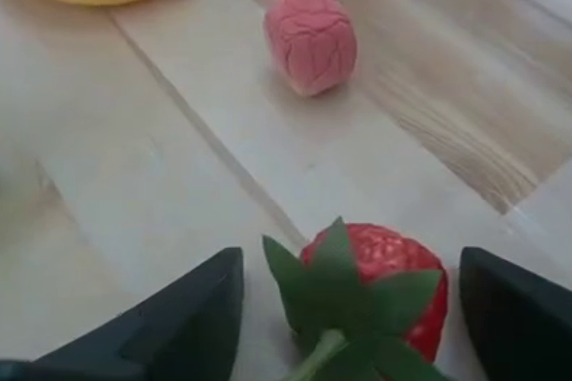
### With the gripper at the image centre, which of its sides is less likely to bump the red strawberry near (391, 254), right or left?
Left.

### Suppose the robot wants the red strawberry near (391, 254) dead centre in its view. Should it rotate the camera right or left?
Right.

